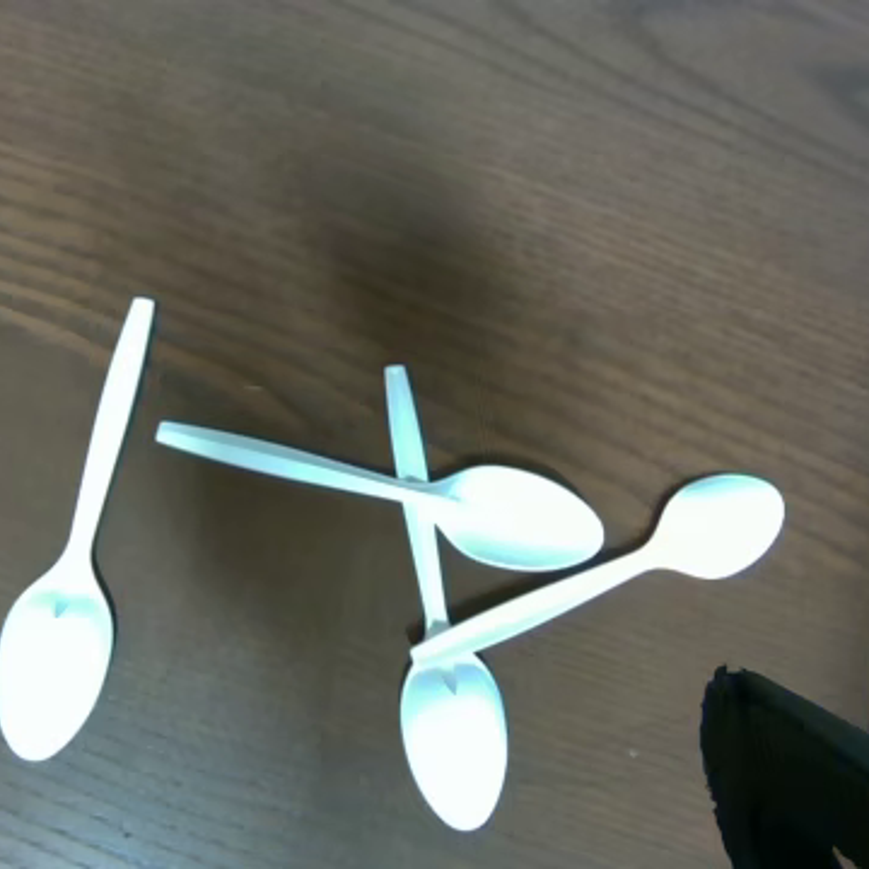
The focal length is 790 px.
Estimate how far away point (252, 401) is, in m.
0.304
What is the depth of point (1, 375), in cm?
29.6
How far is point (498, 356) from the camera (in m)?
0.321
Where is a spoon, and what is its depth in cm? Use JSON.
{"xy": [56, 636], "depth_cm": 26.5}
